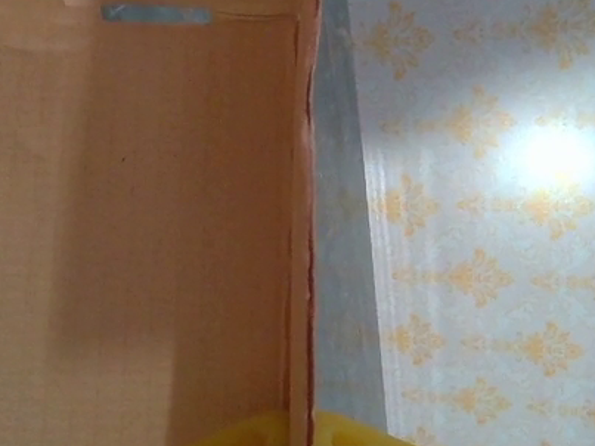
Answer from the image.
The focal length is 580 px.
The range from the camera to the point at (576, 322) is 507 mm.
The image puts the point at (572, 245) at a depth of 480 mm.
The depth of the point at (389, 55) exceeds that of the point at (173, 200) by 356 mm.
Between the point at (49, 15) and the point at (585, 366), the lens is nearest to the point at (49, 15).
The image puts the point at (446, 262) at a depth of 524 mm.
